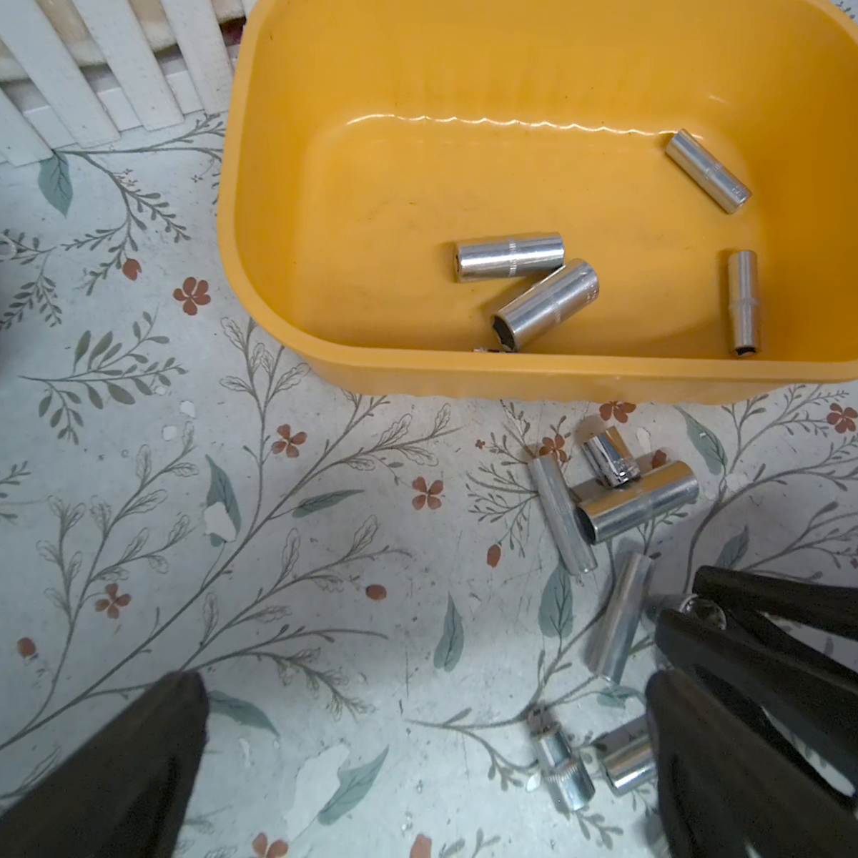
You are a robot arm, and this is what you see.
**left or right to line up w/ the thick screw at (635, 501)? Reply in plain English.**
Relative to my fingers, the thick screw at (635, 501) is on my right.

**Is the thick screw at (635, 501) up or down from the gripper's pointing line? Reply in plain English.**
In the gripper's own frame, the vertical direction toward the thick screw at (635, 501) is down.

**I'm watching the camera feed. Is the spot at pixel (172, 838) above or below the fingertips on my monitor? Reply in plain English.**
The spot at pixel (172, 838) appears below the fingertips in the picture.

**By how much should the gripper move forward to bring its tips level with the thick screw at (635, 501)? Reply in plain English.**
Counting only the direction the gripper points, the thick screw at (635, 501) is ahead of the jaw tips by 0.099 m.

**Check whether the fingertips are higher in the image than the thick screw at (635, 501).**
No.

